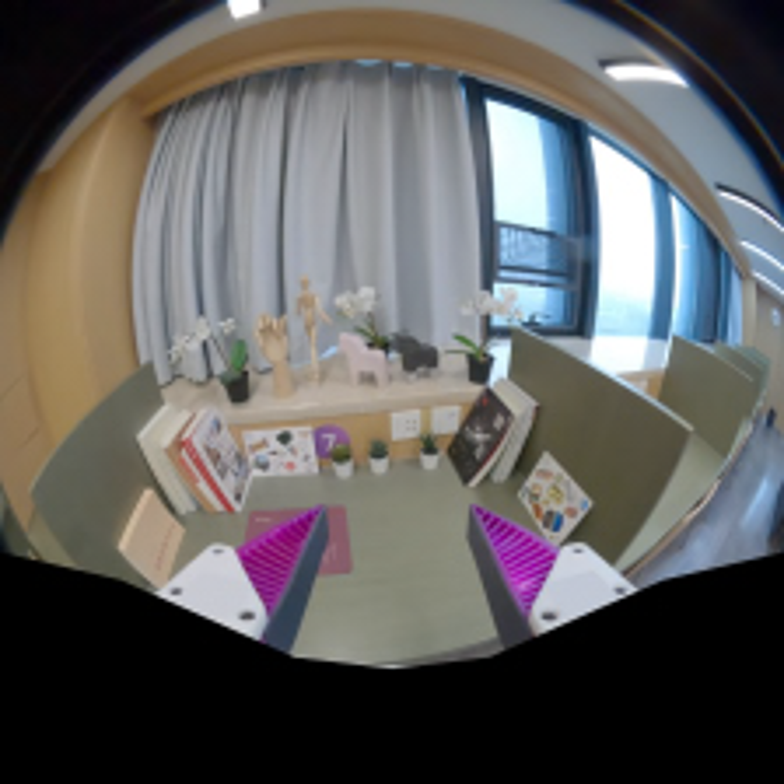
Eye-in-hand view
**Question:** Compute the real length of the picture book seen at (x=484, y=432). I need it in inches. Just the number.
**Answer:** 9.8

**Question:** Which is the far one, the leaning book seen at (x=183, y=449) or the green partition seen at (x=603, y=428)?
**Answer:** leaning book

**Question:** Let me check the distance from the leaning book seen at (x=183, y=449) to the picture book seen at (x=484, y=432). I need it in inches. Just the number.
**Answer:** 31.4

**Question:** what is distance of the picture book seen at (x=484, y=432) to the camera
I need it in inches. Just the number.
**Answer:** 32.0

